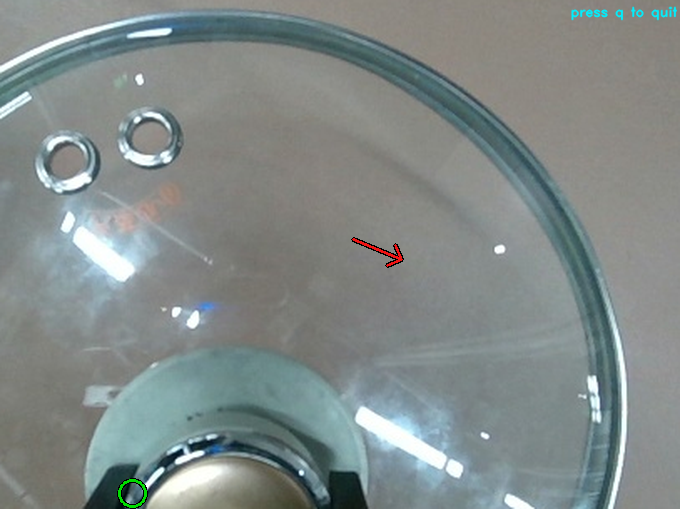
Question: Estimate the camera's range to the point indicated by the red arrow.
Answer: The point indicated by the red arrow appears at a camera distance of 29.9 centimeters.

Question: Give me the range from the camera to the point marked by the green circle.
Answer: The depth of the point marked by the green circle is 13.1 centimeters.

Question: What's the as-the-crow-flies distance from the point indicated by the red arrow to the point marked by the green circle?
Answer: In the real scene, the point indicated by the red arrow and the point marked by the green circle are separated by 18.8 centimeters, point to point.

